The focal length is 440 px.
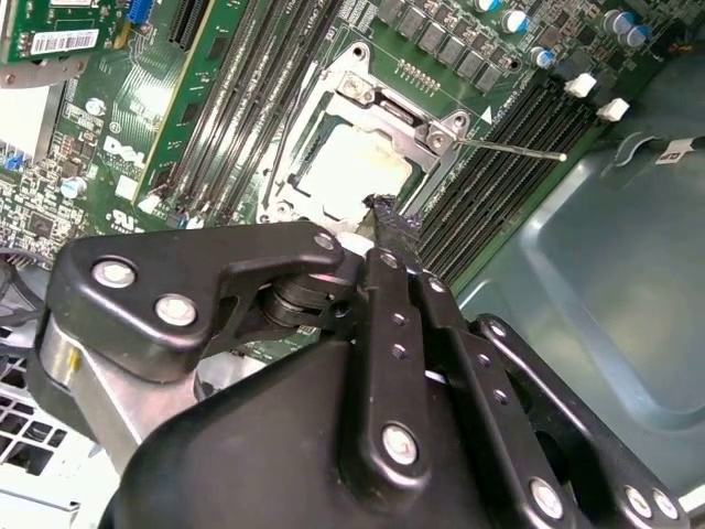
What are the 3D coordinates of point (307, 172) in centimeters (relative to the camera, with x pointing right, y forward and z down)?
(-2.1, 21.1, -4.3)

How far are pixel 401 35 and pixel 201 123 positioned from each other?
98 mm

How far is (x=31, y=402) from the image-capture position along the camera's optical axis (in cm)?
25.1

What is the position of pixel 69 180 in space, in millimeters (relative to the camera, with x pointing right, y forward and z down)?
(-140, 216, -41)

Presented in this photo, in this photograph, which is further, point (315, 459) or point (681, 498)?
point (681, 498)

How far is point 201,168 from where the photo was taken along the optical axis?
8.37 inches

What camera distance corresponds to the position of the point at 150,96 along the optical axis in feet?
0.652

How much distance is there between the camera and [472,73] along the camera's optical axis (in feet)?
0.618

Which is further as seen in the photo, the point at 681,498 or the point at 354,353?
the point at 681,498

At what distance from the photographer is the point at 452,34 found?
0.603 feet

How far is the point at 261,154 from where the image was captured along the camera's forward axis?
211 mm

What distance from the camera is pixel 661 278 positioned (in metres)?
0.154

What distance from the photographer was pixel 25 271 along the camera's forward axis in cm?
25.9

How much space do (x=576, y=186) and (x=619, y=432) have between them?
123 mm

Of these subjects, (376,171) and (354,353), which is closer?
(354,353)

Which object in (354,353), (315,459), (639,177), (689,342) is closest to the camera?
(315,459)

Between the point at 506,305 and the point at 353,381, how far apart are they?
161 mm

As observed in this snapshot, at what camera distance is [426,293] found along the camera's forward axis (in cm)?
12.0

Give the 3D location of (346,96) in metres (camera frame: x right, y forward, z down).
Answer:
(-0.002, 0.196, -0.074)

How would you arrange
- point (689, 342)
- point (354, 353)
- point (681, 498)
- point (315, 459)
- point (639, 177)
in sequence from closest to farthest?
point (315, 459)
point (354, 353)
point (681, 498)
point (689, 342)
point (639, 177)

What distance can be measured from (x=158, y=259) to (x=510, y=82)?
0.584 ft

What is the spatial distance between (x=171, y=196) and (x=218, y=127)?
0.044m
